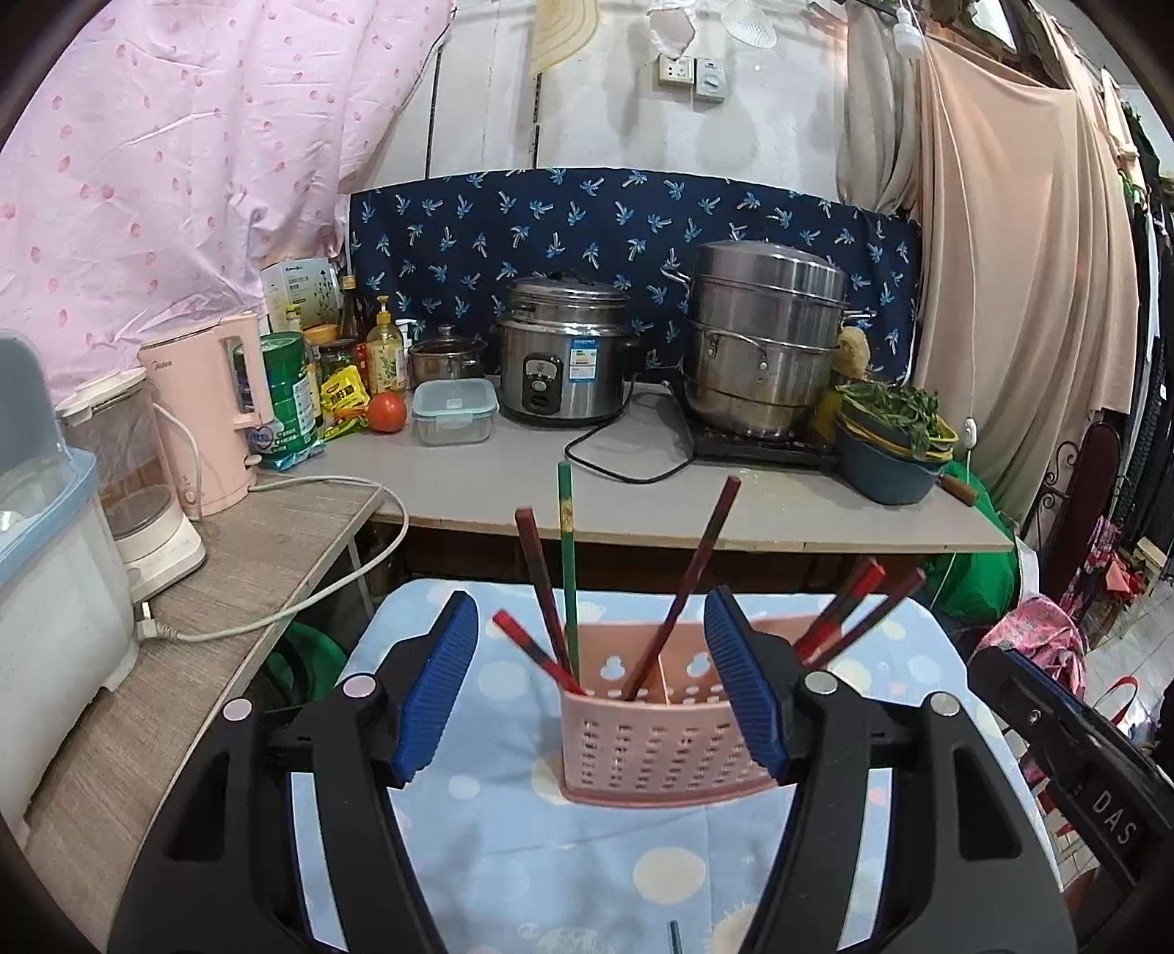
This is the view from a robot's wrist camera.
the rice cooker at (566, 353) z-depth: 74.9 cm.
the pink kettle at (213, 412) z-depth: 42.4 cm.
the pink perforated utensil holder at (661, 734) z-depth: 22.4 cm.
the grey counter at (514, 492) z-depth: 61.8 cm.
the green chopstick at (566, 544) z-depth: 25.4 cm.
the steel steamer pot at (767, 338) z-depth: 64.4 cm.
